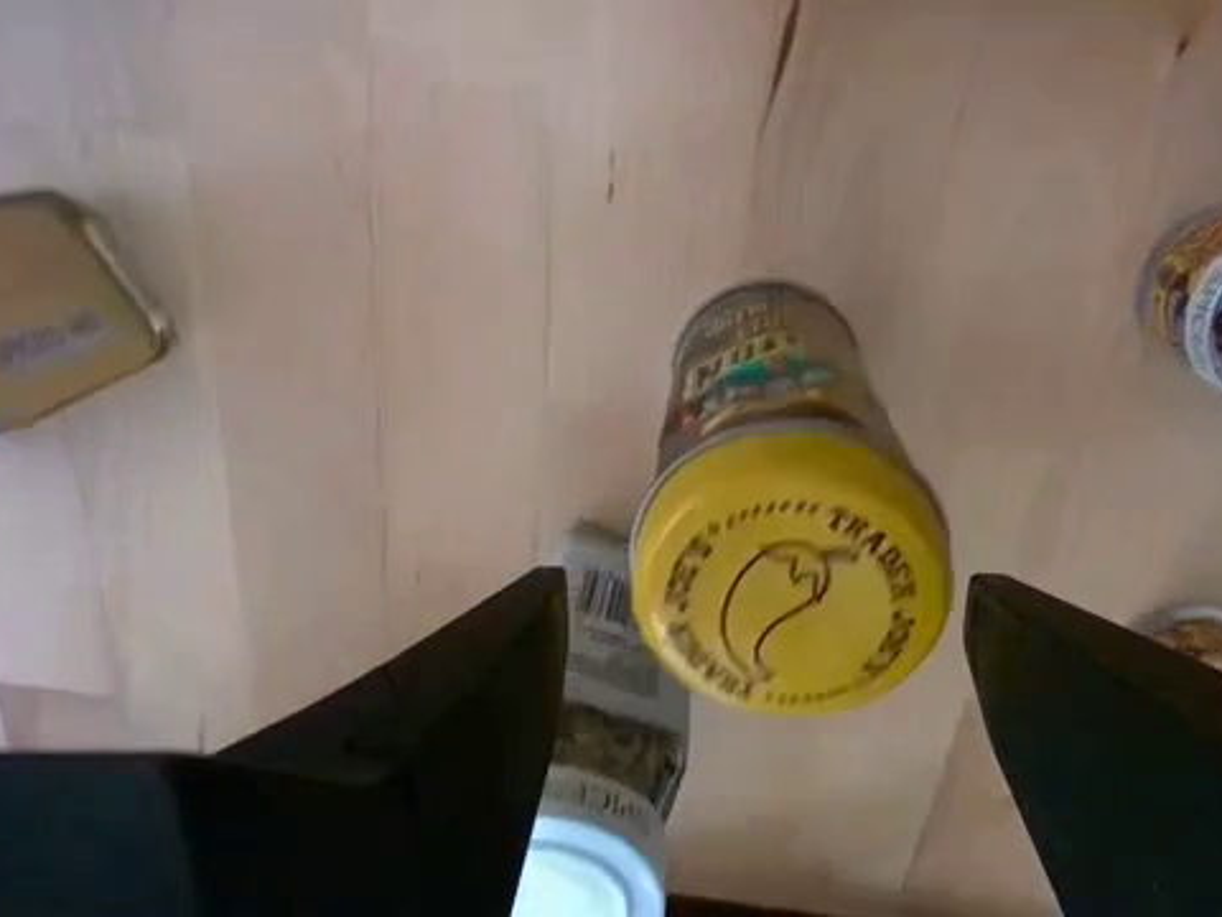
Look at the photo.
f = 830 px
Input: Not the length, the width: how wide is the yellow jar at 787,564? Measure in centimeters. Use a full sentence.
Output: For the yellow jar at 787,564, the width is 4.3 centimeters.
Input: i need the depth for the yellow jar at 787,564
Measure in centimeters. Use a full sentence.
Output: The estimated depth of the yellow jar at 787,564 from the camera is 12.2 centimeters.
